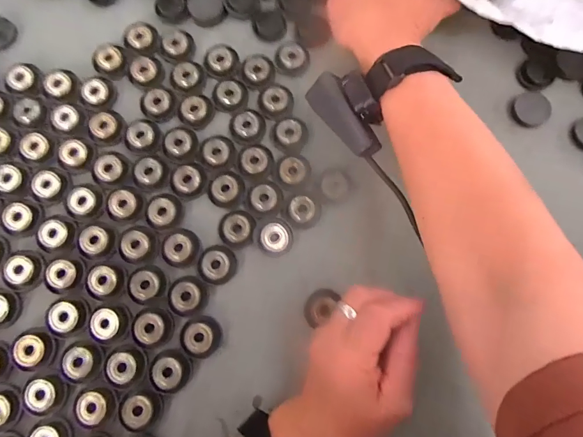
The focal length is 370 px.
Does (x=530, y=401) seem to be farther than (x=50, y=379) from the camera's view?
No

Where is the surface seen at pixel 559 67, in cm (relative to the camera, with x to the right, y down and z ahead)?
(24.5, -13.8, 32.6)

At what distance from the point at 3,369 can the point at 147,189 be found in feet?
0.574

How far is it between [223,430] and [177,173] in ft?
0.690

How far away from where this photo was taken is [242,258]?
1.031 ft

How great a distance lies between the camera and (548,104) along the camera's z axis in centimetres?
32.6

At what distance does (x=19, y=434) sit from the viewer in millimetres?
296

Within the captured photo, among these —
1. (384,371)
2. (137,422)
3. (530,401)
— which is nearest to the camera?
(530,401)

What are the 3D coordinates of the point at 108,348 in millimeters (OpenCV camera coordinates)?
(-142, 101, 300)

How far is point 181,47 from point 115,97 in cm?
7.5

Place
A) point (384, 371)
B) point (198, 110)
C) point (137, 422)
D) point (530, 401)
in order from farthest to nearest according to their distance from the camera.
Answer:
point (198, 110)
point (137, 422)
point (384, 371)
point (530, 401)

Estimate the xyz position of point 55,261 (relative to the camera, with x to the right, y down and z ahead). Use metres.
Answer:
(-0.192, 0.035, 0.315)

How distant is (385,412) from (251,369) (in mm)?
121

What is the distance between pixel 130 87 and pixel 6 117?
0.110m

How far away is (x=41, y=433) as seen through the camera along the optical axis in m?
0.291

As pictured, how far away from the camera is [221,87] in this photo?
0.336m

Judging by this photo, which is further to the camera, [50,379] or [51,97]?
[51,97]

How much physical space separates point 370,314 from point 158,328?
172 mm

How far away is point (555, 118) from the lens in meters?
0.325

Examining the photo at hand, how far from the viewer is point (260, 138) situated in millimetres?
331

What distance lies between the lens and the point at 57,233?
0.320 meters

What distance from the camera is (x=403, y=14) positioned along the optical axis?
0.292 metres

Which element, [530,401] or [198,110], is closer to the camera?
[530,401]
